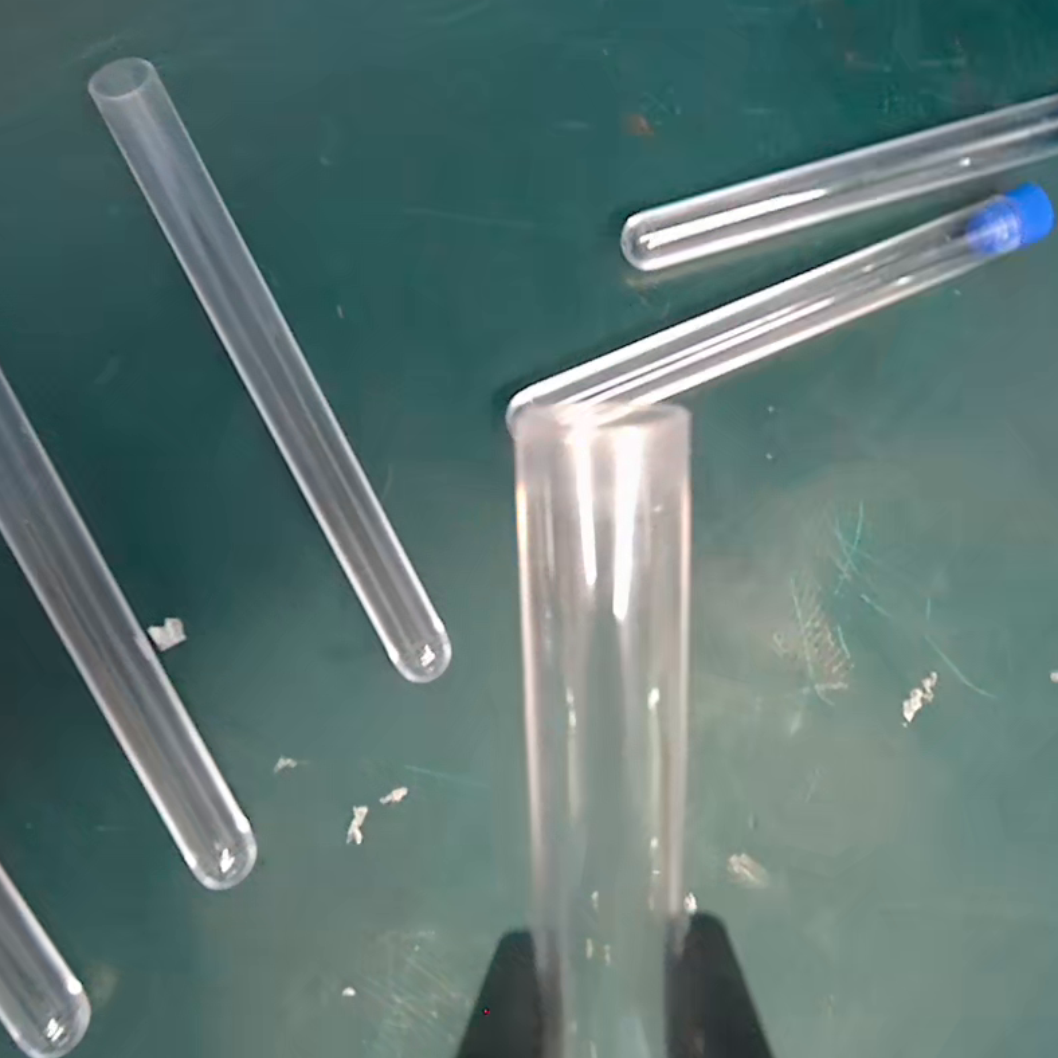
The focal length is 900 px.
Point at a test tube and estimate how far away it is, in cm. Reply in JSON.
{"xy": [130, 95], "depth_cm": 21.1}
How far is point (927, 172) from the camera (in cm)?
25.2
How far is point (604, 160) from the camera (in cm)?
23.4
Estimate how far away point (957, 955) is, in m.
0.235
